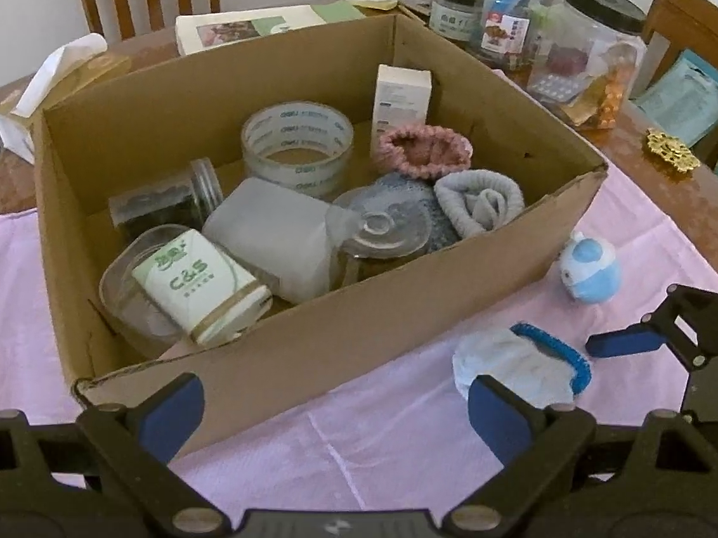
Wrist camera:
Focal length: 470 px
If a robot that mixes up left and right were told to grab the one on the left in this view, which of the pink scrunchie or the tape roll would it grab? Answer: The pink scrunchie.
From the camera's viewpoint, should the tape roll be moved right or left to close the sideways gap to the pink scrunchie? Answer: Right.
When adding a border on one side to centre the tissue box at column 57, row 78, which side is left without a border, right or left? Answer: Right.
